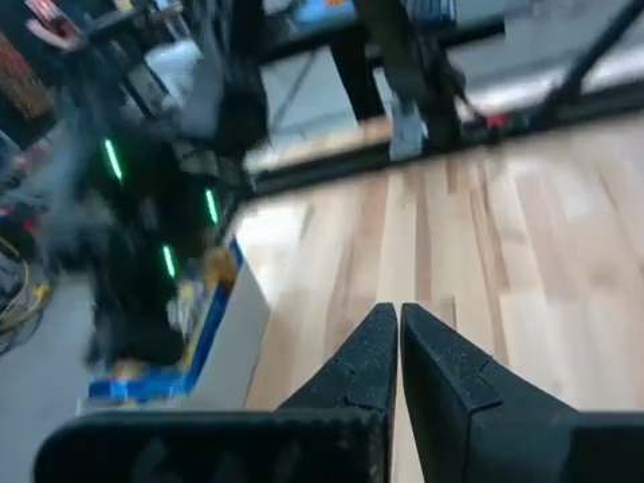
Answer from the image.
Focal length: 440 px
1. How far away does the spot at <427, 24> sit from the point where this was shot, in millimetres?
918 millimetres
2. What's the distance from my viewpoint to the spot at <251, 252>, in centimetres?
65.7 centimetres
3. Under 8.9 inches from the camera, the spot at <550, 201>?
no
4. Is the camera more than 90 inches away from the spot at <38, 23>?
yes
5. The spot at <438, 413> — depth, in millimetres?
70 millimetres
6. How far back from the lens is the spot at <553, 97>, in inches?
22.7 inches
